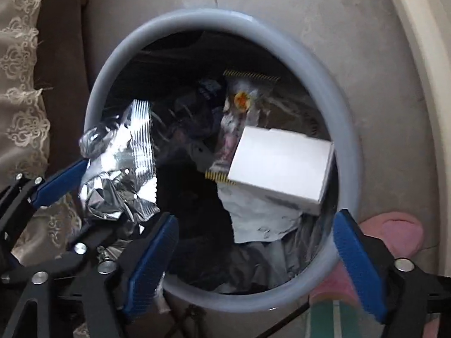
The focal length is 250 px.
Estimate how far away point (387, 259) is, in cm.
7.6
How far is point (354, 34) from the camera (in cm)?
32.3
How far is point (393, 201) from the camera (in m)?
0.350
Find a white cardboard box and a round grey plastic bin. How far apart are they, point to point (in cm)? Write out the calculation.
White cardboard box: at (287, 167), depth ≈ 15.7 cm
Round grey plastic bin: at (308, 68), depth ≈ 12.5 cm
Difference across the image ≈ 5.3 cm
Depth difference = 15.7 - 12.5 = 3.2 cm
Total distance = sqrt(difference across the image^2 + depth difference^2) = sqrt(5.3^2 + 3.2^2) = 6.2 cm
